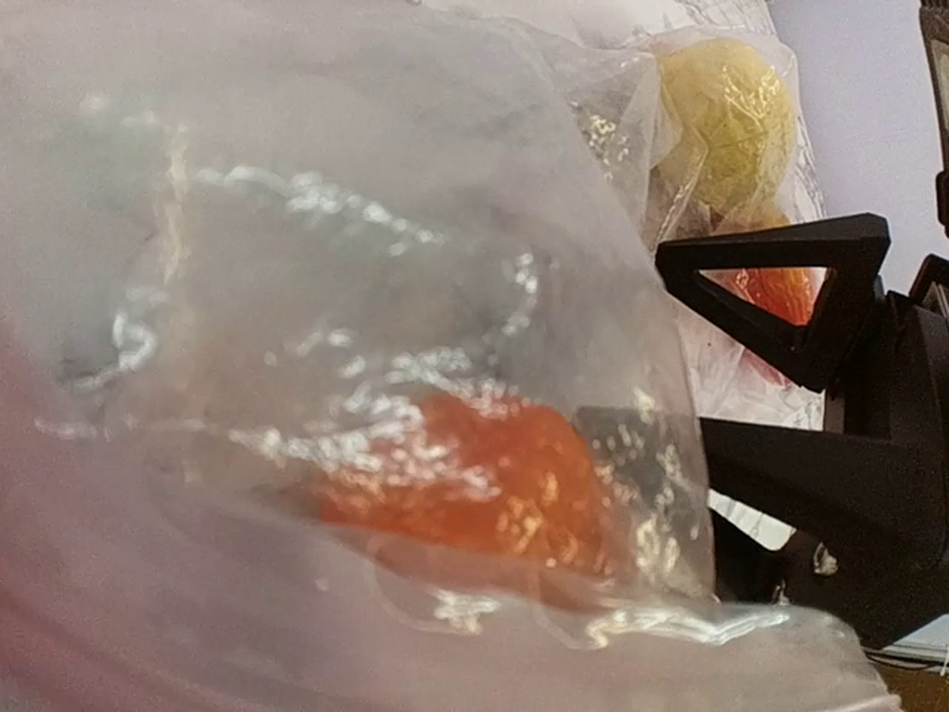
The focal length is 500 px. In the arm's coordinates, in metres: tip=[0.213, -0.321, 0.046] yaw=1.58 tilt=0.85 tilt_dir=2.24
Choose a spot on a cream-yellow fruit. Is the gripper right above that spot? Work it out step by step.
Cream-yellow fruit: pixel (730, 100)
Going straight down, the gripper lands at: (452, 609)
Offset right in the picture ≈ 0.121 m
Offset up in the picture ≈ 0.164 m
Picture right, in the arm's axes = (cos(yaw), sin(yaw)) = (cos(1.58), sin(1.58)) = (-0.009, 1.000)
Picture up, in the arm's axes = (-sin(yaw), cos(yaw)) = (-1.000, -0.009)
Move = offset right × picture right + offset up × picture up = 0.121 × (-0.009, 1.000) + 0.164 × (-1.000, -0.009) = (-0.165, 0.120) m
New position = tip + move = (0.213, -0.321) + (-0.165, 0.120) = (0.048, -0.201) m
Length of the move = √((-0.165)² + 0.120²) = 0.204 m
Lined up (within 0.02 m)? 0.204 ≥ 0.02, so no
